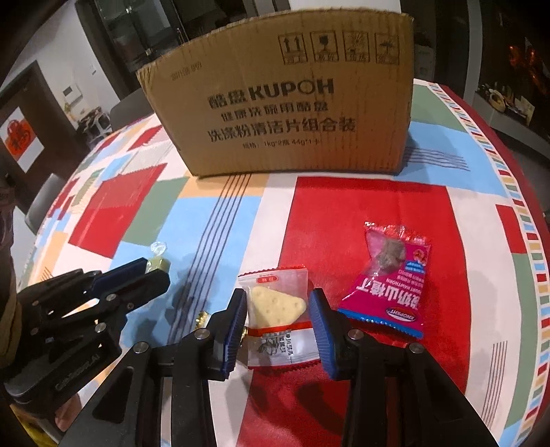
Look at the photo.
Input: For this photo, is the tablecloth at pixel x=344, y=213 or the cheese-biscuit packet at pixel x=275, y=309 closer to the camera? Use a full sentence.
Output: Of the two, the tablecloth at pixel x=344, y=213 and the cheese-biscuit packet at pixel x=275, y=309, the one nearest the camera is the cheese-biscuit packet.
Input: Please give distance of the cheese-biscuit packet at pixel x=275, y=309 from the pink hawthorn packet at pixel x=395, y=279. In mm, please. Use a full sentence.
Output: The segment joining the cheese-biscuit packet at pixel x=275, y=309 and the pink hawthorn packet at pixel x=395, y=279 has a length of 74 millimetres.
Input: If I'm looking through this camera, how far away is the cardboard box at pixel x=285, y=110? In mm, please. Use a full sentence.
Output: The cardboard box at pixel x=285, y=110 sits 147 millimetres from the camera.
